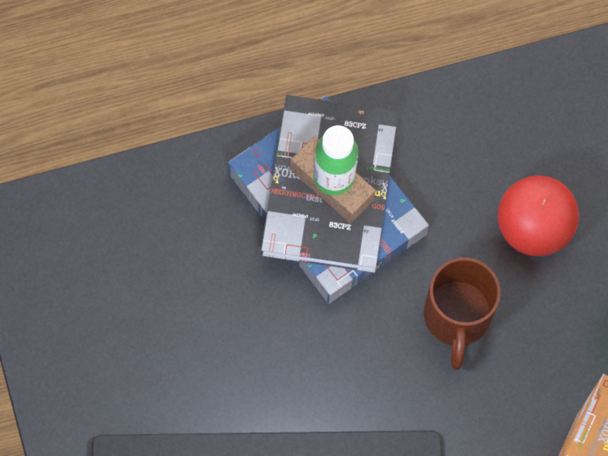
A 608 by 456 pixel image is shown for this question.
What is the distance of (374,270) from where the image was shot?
223.5 cm

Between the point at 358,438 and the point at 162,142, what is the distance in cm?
38.6

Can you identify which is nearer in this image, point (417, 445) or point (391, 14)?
point (417, 445)

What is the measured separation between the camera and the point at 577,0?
3.365 metres

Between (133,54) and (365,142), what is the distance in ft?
3.675

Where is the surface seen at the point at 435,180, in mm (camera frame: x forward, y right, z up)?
(2305, 141, 51)

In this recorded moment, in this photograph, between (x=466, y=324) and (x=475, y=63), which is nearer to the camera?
(x=466, y=324)

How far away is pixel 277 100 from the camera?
10.824ft

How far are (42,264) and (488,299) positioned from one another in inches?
18.46

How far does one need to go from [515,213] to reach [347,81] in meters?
1.119

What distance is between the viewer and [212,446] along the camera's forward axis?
7.204 feet

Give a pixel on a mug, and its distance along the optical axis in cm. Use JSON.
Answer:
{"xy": [461, 304], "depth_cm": 225.8}

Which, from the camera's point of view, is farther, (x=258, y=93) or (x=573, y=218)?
(x=258, y=93)

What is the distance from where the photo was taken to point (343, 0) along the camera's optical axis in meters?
3.354

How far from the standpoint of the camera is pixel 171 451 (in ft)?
7.195

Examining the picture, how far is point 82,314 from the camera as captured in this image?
224.8 centimetres

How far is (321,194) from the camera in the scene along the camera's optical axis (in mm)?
2228

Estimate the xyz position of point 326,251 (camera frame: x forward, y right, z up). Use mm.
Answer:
(2222, 23, -24)

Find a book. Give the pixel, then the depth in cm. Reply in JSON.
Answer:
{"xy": [308, 213], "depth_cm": 223.4}
